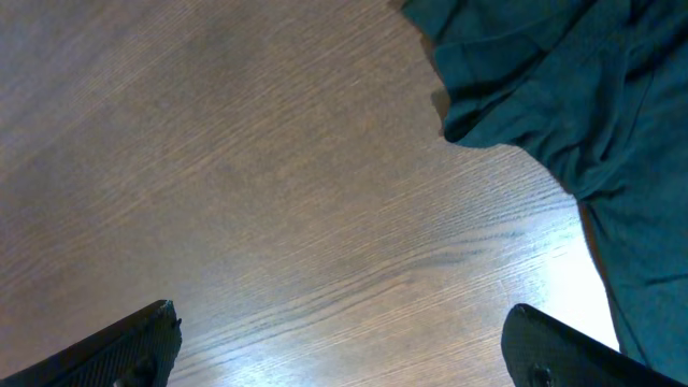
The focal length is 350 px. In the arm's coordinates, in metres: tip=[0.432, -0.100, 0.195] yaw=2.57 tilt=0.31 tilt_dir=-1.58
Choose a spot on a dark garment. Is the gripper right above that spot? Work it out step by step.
Dark garment: at (564, 70)
Where the gripper would land: (383, 194)
Error right in the picture: about 0.123 m
Error up in the picture: about 0.095 m
Picture right, in the arm's axes = (cos(yaw), sin(yaw)) = (cos(2.57), sin(2.57)) = (-0.841, 0.541)
Picture up, in the arm's axes = (-sin(yaw), cos(yaw)) = (-0.541, -0.841)
Move = error right * picture right + error up * picture up = 0.123 * (-0.841, 0.541) + 0.095 * (-0.541, -0.841) = (-0.155, -0.013) m
Target = tip + move = (0.432, -0.100) + (-0.155, -0.013) = (0.277, -0.113) m
Distance to move = sqrt((-0.155)^2 + (-0.013)^2) = 0.156 m
Lined up (within 0.02 m)? 0.156 >= 0.02, so no
